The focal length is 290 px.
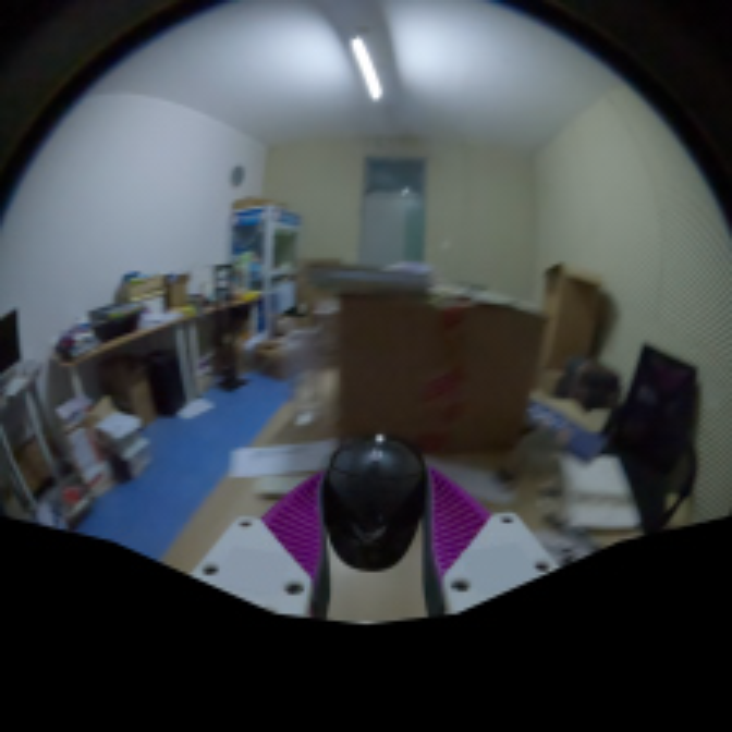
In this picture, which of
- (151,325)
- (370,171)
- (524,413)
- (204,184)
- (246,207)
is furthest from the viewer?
(370,171)

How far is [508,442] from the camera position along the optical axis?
0.58 m

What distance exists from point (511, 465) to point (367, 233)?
3691mm

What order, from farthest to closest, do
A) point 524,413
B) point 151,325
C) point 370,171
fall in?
1. point 370,171
2. point 151,325
3. point 524,413

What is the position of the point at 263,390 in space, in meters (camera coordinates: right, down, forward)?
(-0.954, 0.233, 2.516)

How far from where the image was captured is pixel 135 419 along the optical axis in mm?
1244

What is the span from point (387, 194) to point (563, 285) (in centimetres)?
272.0

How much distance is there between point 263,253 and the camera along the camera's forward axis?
3153 mm

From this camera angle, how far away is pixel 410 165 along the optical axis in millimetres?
3218

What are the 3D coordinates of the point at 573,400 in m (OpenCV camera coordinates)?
(1.380, 0.234, 1.526)

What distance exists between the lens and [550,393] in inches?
72.74

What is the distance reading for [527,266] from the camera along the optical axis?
10.797ft

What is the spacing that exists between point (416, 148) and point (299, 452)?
4.20 metres

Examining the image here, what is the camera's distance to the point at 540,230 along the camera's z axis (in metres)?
2.93

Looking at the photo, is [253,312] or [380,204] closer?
[253,312]

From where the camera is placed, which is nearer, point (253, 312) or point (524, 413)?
point (524, 413)

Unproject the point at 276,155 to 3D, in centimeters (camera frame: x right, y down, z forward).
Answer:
(-143.1, -332.5, 343.2)

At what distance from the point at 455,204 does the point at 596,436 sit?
3.62 metres

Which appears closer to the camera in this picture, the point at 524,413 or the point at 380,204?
the point at 524,413

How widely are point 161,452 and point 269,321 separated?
2114mm

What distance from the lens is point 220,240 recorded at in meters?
2.97

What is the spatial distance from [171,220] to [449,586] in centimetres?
318.1

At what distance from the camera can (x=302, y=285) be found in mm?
3447
